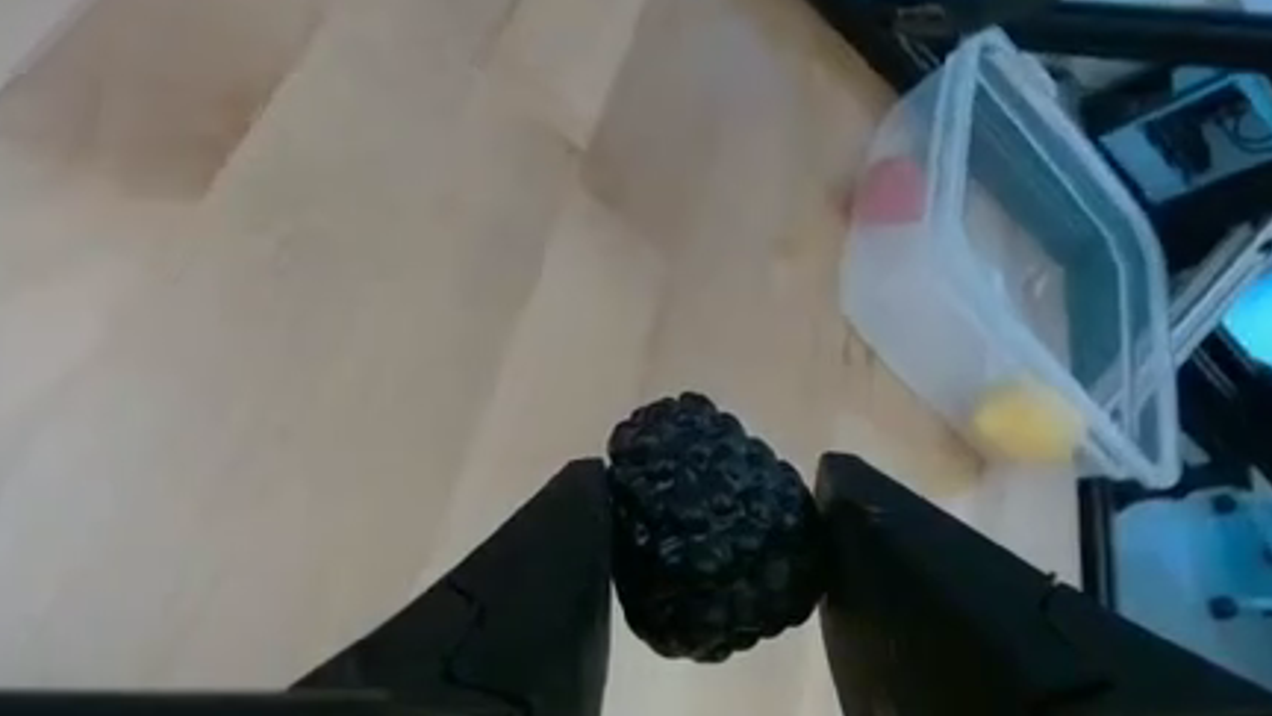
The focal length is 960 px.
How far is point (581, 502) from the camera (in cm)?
9.2
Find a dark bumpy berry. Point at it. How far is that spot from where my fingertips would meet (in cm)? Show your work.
Where the fingertips would meet: at (688, 497), depth ≈ 11.0 cm
Dark bumpy berry: at (705, 528), depth ≈ 9.3 cm
Forward = object depth − fingertip depth = 9.3 − 11.0 = -1.7 cm
Right of the fingertips ≈ 0.0 cm
Down from the fingertips ≈ 0.0 cm
Distance = √(forward² + right² + down²) = √((-1.7)² + 0.0² + 0.0²) = 1.7 cm
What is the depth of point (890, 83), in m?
0.506
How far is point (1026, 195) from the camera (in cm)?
50.2
